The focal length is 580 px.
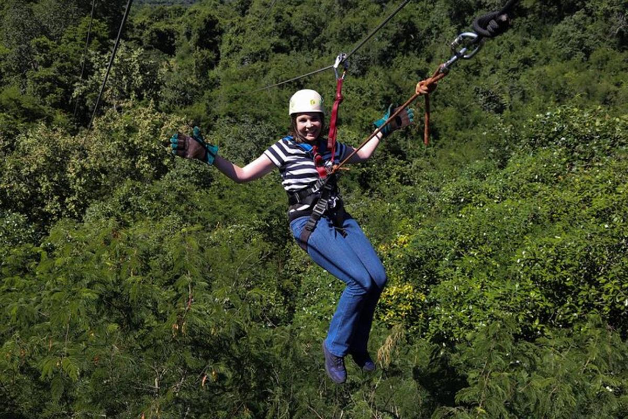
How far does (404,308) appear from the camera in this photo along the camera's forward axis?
33.8ft

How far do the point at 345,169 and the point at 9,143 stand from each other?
19.6 m

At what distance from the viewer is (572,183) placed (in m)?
11.4

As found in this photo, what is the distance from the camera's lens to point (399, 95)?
30.6 m

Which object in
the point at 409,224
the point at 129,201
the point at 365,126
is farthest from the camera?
the point at 365,126

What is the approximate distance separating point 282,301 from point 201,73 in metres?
29.1

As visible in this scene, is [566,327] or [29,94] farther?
[29,94]

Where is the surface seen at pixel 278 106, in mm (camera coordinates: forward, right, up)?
(29719, -1823, 5255)

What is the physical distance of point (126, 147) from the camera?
1952cm

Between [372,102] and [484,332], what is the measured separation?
25808 millimetres

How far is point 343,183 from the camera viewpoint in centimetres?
2145

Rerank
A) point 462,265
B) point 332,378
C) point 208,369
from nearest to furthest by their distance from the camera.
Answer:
point 332,378
point 208,369
point 462,265

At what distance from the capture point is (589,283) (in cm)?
905

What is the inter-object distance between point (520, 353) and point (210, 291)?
3052 mm

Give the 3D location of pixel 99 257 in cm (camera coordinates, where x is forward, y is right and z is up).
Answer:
(561, -206, -46)

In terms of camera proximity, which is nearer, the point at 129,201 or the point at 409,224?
the point at 409,224

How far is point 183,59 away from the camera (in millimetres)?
45094

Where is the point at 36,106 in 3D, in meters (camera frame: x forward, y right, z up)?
(25.53, -12.10, 4.49)

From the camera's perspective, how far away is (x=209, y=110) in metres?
31.0

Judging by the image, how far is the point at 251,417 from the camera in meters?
4.66

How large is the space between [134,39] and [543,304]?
43.1 m

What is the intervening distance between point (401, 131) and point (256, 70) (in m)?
13.8

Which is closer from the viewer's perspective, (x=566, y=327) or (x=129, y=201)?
(x=566, y=327)
